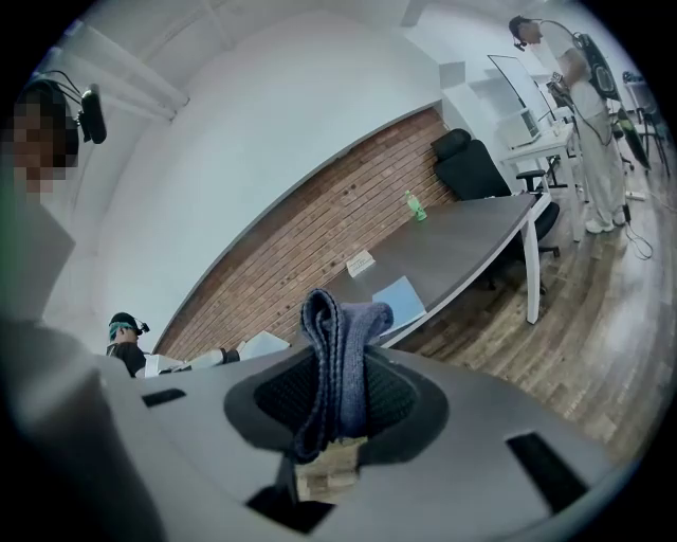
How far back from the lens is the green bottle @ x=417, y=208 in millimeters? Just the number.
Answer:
910
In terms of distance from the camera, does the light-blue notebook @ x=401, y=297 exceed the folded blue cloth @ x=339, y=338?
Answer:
Yep
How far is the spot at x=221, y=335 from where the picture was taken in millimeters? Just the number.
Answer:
1299
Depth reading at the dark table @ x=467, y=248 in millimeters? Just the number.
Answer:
445
